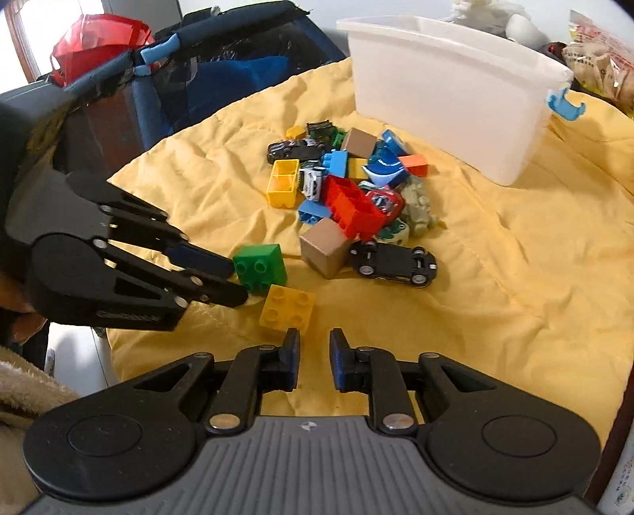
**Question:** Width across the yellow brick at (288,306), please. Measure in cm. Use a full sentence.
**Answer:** To fit around the yellow brick at (288,306), the fingers should spread 3 centimetres.

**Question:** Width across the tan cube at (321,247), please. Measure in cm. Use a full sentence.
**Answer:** To fit around the tan cube at (321,247), the fingers should spread 4 centimetres.

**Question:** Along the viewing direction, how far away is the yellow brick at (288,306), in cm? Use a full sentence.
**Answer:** Seen from the camera, the yellow brick at (288,306) lies at a depth of 19 centimetres.

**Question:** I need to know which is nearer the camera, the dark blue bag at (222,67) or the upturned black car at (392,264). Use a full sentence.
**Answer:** In this photo, of the dark blue bag at (222,67) and the upturned black car at (392,264), the one closer to the camera is the upturned black car.

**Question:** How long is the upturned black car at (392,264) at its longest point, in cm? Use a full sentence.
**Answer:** In real life, the upturned black car at (392,264) is about 7 centimetres long.

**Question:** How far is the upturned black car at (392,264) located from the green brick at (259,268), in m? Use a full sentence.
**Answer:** Measured point to point, the upturned black car at (392,264) and the green brick at (259,268) are 0.10 metres apart.

